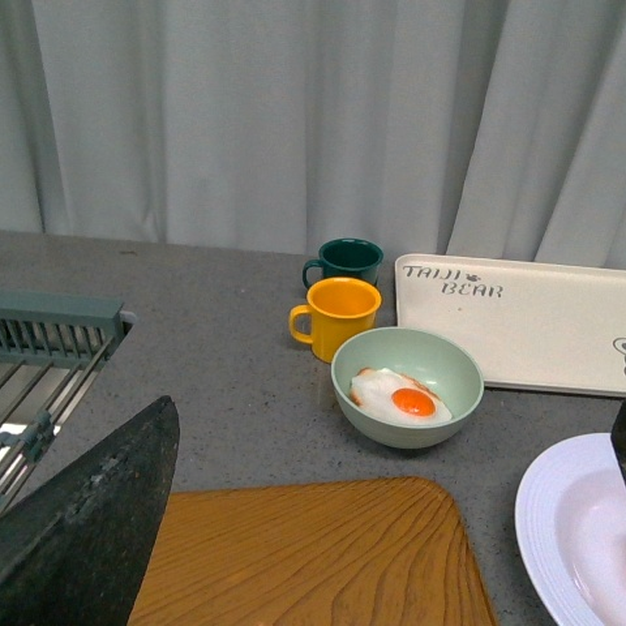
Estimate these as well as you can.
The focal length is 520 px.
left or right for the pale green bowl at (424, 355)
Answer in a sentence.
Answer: To grasp the pale green bowl, the jaws have to slide right.
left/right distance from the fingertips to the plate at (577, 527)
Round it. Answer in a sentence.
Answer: The sideways correction needed to align the end effector with the plate at (577, 527) is 7in to the right.
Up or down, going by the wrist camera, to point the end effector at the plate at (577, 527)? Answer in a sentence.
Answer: To point straight at the plate at (577, 527), the robot's hand shifts in its camera picture down.
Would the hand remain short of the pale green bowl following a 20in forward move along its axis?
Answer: No
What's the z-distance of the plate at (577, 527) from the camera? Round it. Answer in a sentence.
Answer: The distance between the camera and the plate at (577, 527) comes out to 15in.
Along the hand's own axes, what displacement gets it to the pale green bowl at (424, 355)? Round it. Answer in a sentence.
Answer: In the end effector's own frame, reaching the pale green bowl at (424, 355) takes a move of 3in to the right, 9in down and 14in forward.
